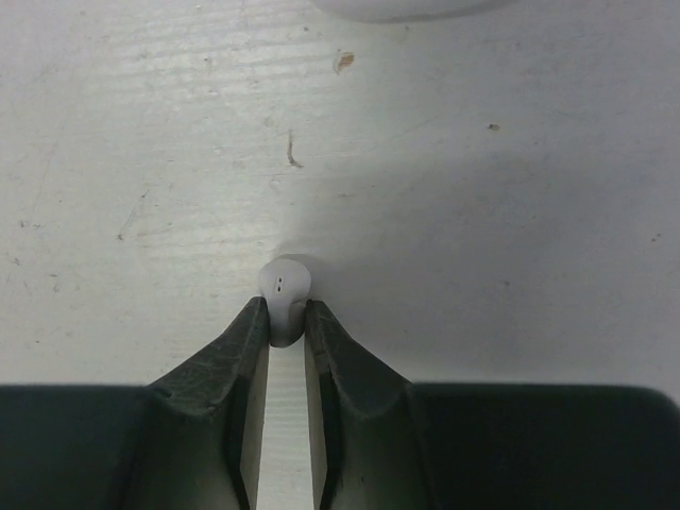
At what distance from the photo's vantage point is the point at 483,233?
0.451 feet

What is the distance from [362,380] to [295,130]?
0.08 m

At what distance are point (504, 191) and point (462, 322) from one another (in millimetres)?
43

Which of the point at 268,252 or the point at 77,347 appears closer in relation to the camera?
the point at 268,252

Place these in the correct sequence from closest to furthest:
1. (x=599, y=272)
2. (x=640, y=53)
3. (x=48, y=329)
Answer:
1. (x=640, y=53)
2. (x=599, y=272)
3. (x=48, y=329)

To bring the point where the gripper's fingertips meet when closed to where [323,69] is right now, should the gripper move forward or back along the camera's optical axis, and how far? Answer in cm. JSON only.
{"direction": "back", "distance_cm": 2.4}

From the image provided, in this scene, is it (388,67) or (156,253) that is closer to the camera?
(388,67)

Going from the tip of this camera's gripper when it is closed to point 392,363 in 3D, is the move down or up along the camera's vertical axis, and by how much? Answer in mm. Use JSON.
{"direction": "down", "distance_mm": 18}

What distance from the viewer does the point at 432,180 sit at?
13.3 cm

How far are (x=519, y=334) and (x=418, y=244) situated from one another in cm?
4.3

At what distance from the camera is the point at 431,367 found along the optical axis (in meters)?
0.16

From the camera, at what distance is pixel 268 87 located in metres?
0.13

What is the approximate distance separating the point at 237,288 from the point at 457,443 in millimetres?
127

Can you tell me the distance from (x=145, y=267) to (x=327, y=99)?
0.272 feet

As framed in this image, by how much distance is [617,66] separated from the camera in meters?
0.12

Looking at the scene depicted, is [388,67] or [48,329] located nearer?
[388,67]

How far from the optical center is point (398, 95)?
0.12 meters

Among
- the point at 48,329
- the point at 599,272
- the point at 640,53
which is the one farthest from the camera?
the point at 48,329

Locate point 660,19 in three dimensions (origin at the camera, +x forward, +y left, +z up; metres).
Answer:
(0.115, -0.075, 0.055)

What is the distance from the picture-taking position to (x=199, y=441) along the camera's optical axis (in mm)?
45

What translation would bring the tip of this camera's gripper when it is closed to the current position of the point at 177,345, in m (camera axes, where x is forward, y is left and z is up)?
(0.015, 0.041, -0.015)

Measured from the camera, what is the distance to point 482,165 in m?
0.13

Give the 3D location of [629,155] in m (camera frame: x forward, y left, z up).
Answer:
(0.126, -0.075, 0.026)

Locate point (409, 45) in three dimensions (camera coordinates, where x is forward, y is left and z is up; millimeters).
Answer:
(121, -18, 54)

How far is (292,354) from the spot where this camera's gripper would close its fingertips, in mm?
20

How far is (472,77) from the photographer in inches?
4.82

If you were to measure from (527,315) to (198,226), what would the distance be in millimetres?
106
